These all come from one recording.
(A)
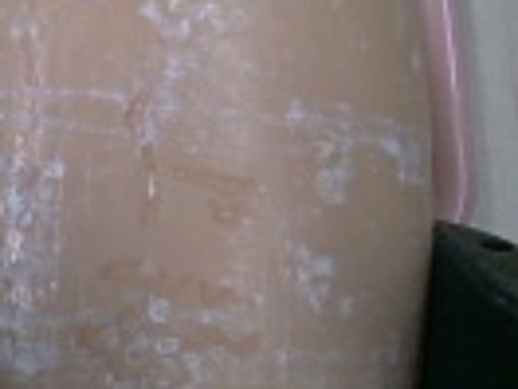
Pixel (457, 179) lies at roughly 5.9 in from the camera.
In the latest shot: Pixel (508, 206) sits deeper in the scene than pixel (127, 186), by 4.6 in.
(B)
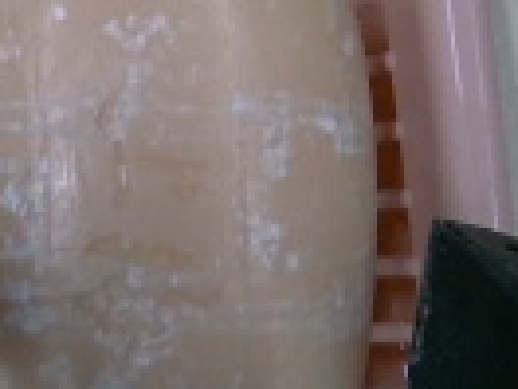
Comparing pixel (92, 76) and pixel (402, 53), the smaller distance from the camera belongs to pixel (92, 76).
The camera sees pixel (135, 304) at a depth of 4.0 in.
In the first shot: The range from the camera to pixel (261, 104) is 3.0 in.
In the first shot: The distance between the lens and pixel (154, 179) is 2.9 in.
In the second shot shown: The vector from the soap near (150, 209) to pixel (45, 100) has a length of 0.7 in.
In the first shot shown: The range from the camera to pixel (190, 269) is 2.9 in.
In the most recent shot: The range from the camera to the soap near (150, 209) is 4.0 in.
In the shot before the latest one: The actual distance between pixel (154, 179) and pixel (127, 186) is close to 0.1 in.
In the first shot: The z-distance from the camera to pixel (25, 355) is 2.9 in.
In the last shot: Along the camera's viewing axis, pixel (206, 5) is 4.1 in out.
